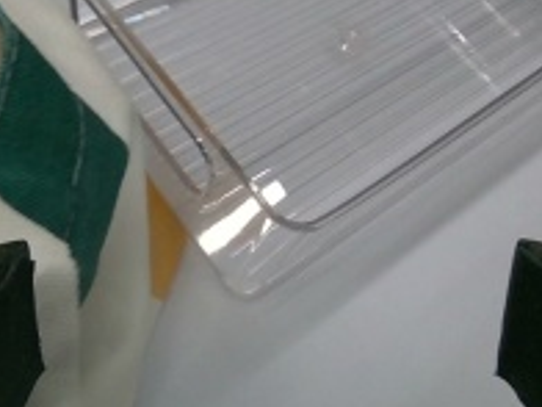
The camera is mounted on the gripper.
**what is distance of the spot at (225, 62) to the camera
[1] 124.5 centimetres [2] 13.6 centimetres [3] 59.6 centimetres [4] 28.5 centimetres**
4

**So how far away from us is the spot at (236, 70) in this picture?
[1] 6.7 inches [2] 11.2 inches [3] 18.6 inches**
2

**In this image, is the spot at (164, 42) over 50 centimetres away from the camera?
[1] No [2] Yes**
1

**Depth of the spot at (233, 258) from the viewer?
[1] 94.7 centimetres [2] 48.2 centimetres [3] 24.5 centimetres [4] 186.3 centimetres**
3

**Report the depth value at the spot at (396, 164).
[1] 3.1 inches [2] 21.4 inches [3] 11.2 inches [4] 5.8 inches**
3

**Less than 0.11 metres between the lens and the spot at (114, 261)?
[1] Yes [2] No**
2

